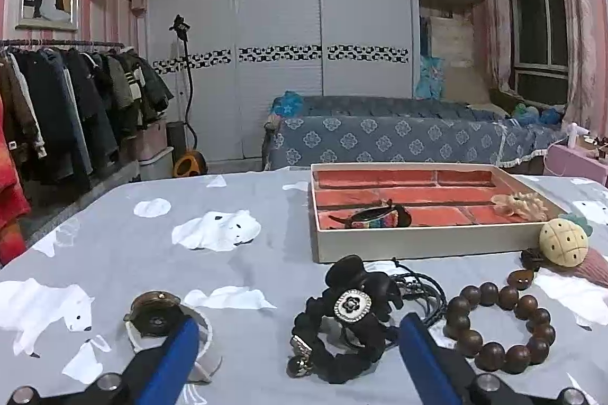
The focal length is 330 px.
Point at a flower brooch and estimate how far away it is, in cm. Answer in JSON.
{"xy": [350, 311], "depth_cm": 19.8}
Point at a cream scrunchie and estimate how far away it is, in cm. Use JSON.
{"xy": [522, 206], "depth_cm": 35.8}
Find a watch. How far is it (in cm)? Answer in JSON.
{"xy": [156, 313], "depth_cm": 21.5}
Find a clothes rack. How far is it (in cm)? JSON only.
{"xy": [32, 110], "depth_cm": 97.7}
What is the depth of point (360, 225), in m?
0.338
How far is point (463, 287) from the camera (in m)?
0.259
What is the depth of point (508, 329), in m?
0.205
